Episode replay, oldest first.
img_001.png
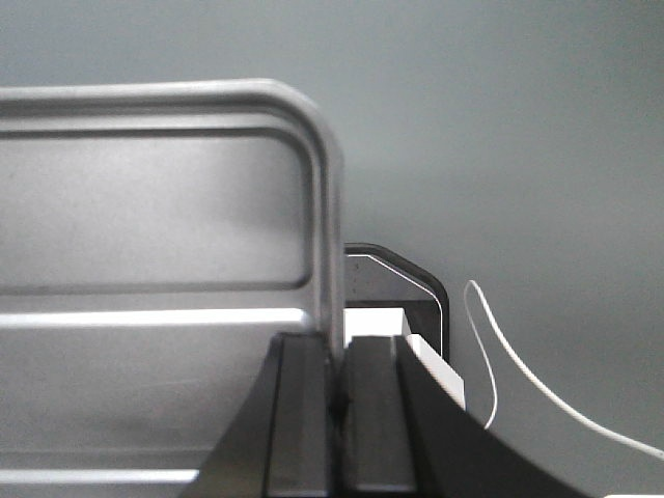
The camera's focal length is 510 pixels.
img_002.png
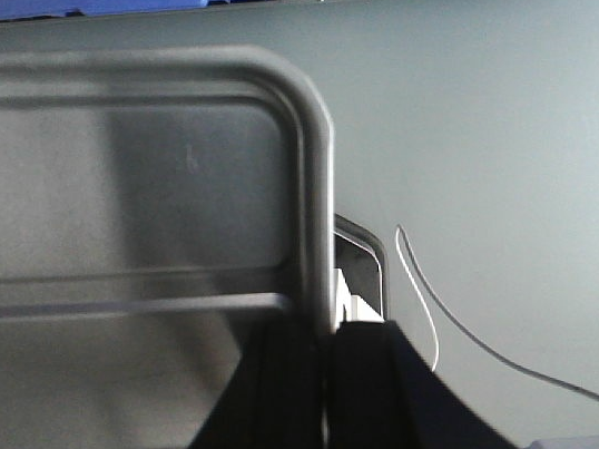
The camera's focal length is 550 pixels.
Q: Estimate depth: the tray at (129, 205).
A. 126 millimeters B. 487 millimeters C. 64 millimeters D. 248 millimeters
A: A.
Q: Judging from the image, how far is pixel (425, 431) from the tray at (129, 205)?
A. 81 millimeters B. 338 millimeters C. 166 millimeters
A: A.
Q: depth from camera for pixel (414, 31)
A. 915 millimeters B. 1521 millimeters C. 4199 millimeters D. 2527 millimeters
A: A.
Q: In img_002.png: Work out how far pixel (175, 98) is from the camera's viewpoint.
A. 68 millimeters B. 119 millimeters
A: B.
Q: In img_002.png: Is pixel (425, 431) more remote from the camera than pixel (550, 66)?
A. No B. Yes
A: A.
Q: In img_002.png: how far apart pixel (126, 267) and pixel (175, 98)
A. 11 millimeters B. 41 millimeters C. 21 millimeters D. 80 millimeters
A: B.
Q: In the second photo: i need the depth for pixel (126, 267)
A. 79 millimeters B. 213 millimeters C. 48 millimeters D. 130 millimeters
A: D.
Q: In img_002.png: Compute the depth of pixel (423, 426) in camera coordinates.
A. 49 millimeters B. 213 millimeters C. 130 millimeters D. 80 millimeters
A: D.
